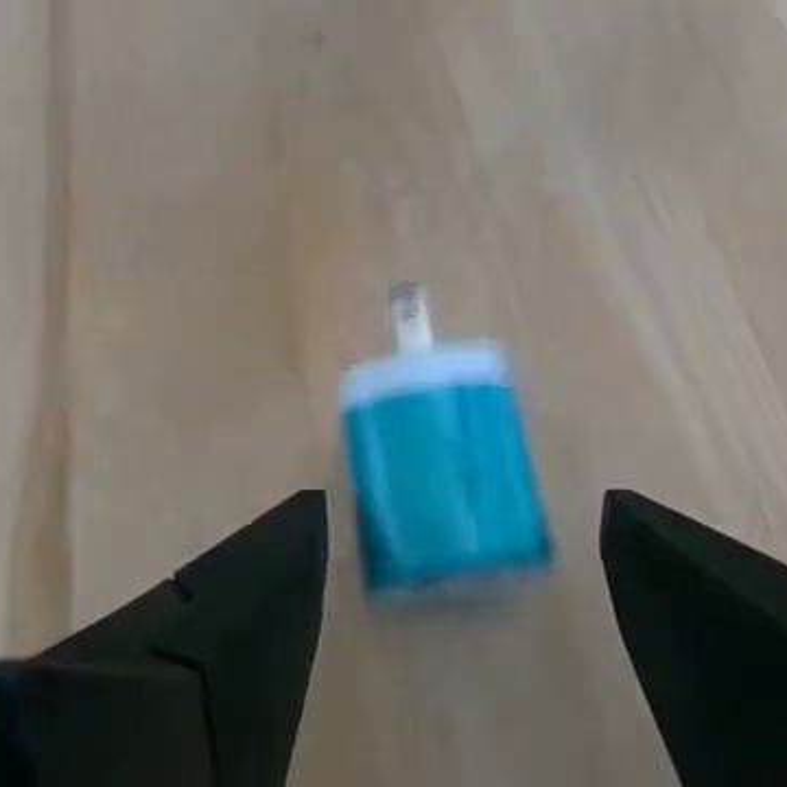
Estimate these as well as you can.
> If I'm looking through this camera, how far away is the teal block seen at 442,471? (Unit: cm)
10.2 centimeters
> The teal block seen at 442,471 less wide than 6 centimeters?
yes
